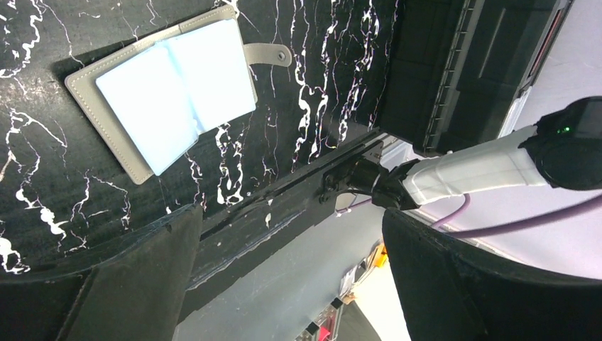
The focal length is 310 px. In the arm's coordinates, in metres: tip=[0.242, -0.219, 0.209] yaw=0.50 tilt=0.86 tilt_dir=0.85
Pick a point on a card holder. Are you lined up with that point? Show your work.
Card holder: at (262, 53)
Going straight down, the gripper lands at: (137, 113)
Offset right in the image ≈ 0.142 m
Offset up in the image ≈ 0.018 m
Image right, in the arm's axes = (cos(yaw), sin(yaw)) = (cos(0.50), sin(0.50)) = (0.878, 0.479)
Image up, in the arm's axes = (-sin(yaw), cos(yaw)) = (-0.479, 0.878)
Move = offset right · image right + offset up · image up = 0.142 · (0.878, 0.479) + 0.018 · (-0.479, 0.878) = (0.116, 0.084) m
Target = tip + move = (0.242, -0.219) + (0.116, 0.084) = (0.358, -0.135) m
Distance to move = √(0.116² + 0.084²) = 0.143 m
Lined up (within 0.02 m)? 0.143 ≥ 0.02, so no
